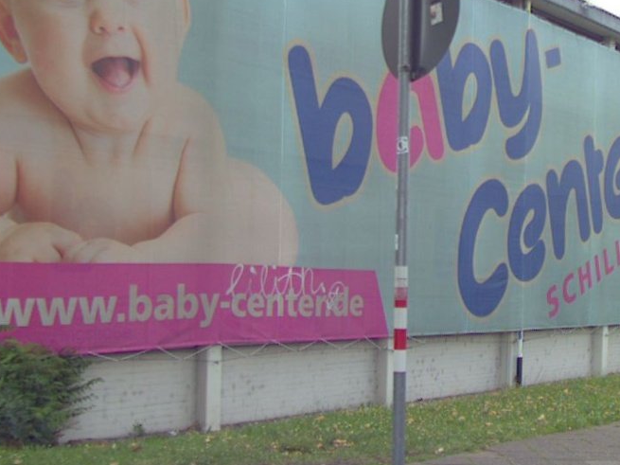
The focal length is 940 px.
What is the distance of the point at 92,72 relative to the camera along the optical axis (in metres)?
11.3

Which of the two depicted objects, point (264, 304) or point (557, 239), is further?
point (557, 239)

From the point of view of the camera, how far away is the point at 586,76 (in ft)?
64.5

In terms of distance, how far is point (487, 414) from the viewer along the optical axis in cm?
986

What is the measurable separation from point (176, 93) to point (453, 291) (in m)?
6.50

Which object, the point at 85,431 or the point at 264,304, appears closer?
the point at 85,431

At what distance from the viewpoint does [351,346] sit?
1490 centimetres

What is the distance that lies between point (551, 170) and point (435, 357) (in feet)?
15.6

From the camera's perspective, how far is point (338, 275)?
46.7ft

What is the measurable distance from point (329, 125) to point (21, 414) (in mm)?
7043

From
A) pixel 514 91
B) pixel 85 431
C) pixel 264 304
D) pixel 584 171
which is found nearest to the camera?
pixel 85 431

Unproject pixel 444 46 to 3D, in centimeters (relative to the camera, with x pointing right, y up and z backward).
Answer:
(62, 82, -437)

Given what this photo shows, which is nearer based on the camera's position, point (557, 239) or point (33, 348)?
point (33, 348)

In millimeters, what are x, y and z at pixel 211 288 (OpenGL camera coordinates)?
(-1301, -721, -12468)

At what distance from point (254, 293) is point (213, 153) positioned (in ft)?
6.41

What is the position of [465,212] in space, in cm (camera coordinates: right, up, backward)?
(275, 32, -1653)

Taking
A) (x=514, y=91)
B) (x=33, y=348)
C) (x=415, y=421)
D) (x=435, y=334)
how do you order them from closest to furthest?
1. (x=415, y=421)
2. (x=33, y=348)
3. (x=435, y=334)
4. (x=514, y=91)

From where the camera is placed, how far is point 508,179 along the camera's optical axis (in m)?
17.5

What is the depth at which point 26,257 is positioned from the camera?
34.8ft

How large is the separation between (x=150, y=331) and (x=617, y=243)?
12.6m

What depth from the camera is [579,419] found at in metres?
9.25

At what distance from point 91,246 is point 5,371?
2219 millimetres

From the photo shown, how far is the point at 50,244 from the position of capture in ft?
35.5
